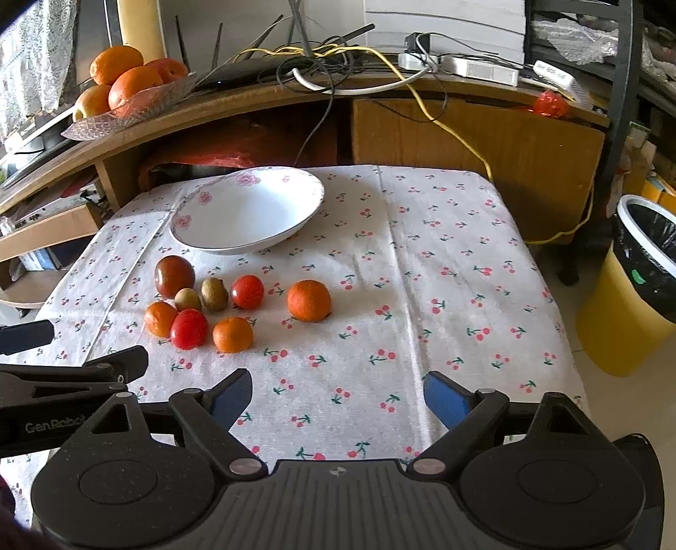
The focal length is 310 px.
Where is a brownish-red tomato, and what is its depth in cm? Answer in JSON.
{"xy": [174, 273], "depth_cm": 26.0}
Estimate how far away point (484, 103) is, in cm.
35.3
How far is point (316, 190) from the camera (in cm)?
35.2
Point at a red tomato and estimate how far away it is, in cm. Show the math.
Pixel: (247, 291)
Edges: (240, 307), (255, 276)
Apparent span = √((255 - 240)² + (307 - 276)²) = 34 px
Physical span ≈ 2.9 cm
Distance = focal length × physical span / apparent span = 310 × 2.9 / 34 = 26.4 cm
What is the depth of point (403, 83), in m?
0.32
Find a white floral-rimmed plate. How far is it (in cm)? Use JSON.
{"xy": [247, 210], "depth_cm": 37.0}
